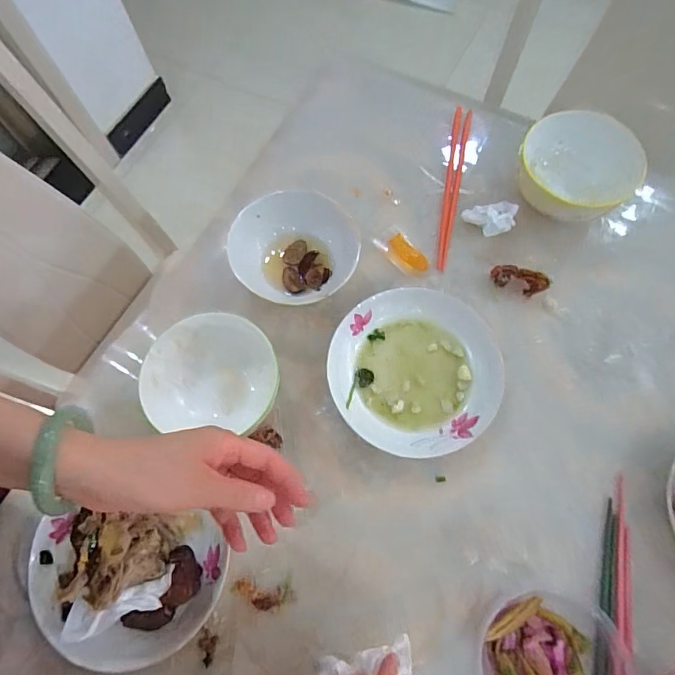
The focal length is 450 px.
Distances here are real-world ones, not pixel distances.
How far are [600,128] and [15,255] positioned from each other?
0.756 metres

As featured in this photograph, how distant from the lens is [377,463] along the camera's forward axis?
17.52 inches

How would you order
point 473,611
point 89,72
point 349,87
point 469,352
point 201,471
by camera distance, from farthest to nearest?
point 89,72 > point 349,87 > point 469,352 > point 473,611 > point 201,471

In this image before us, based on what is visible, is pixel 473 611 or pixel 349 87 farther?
pixel 349 87

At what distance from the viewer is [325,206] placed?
1.607ft

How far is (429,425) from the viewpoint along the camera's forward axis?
446 millimetres

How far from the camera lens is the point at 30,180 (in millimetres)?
618

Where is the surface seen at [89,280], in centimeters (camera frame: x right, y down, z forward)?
(-40.7, -9.4, 74.6)

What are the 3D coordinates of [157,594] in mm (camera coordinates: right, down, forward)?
(-147, 210, 372)

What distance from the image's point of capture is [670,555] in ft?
1.325

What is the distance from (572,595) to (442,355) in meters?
0.237

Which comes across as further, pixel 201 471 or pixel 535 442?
pixel 535 442

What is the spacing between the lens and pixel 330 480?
442 millimetres

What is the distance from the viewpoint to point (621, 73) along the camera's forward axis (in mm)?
612

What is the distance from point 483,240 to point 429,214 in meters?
0.070

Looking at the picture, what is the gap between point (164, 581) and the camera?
0.377m

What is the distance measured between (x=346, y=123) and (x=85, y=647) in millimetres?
616

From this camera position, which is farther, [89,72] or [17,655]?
[89,72]

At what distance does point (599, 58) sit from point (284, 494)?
679 mm

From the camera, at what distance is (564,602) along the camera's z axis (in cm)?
38.7

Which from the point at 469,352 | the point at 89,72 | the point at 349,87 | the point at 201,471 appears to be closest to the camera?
the point at 201,471

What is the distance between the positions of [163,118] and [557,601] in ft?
5.967

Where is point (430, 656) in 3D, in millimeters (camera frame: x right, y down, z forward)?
(80, 273, 389)
